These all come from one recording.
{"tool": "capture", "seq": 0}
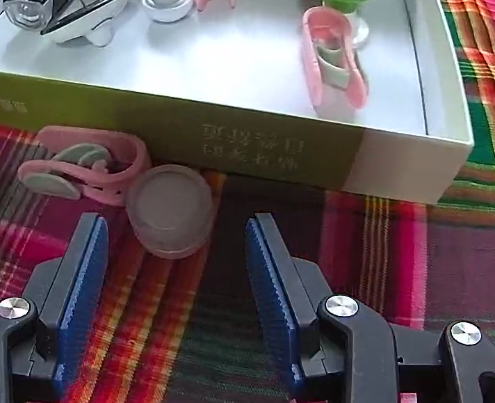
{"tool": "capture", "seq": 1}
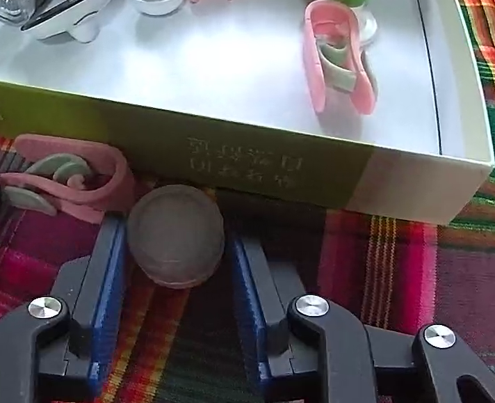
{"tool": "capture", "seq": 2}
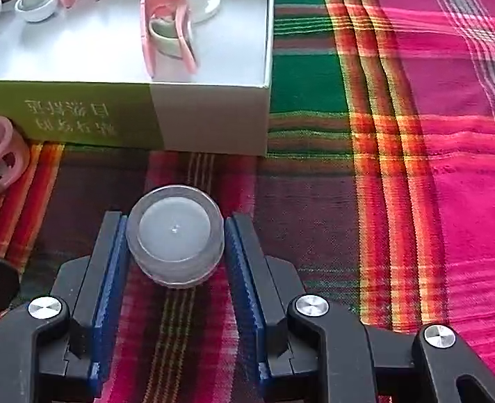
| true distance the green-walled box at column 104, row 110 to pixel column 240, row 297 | 0.081 m |
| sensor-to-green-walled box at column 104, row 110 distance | 0.138 m |
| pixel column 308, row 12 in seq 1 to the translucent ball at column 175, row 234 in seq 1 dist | 0.100 m |
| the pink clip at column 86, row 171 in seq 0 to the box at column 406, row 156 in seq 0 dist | 0.105 m |
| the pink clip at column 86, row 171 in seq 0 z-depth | 0.136 m |
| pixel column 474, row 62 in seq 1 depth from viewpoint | 0.123 m |
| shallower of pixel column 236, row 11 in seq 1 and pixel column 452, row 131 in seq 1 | pixel column 452, row 131 in seq 1 |
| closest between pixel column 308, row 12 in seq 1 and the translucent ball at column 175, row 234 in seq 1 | the translucent ball at column 175, row 234 in seq 1 |
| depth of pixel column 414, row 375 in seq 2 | 0.076 m |
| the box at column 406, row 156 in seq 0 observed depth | 0.130 m |
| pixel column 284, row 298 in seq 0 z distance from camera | 0.093 m |
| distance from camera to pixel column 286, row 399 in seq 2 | 0.079 m |
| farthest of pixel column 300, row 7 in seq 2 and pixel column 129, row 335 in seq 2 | pixel column 300, row 7 in seq 2 |
